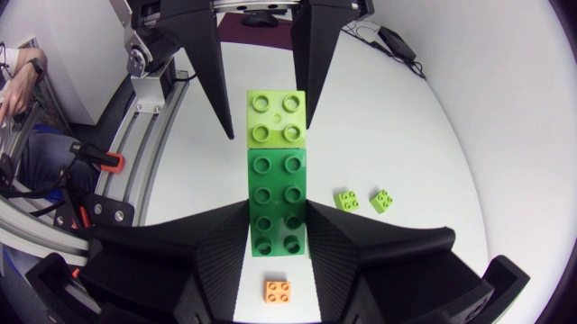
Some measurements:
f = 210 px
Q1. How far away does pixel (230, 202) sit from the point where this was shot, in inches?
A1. The depth of pixel (230, 202) is 11 inches.

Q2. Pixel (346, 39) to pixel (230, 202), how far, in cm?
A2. The actual distance between pixel (346, 39) and pixel (230, 202) is close to 74 centimetres.

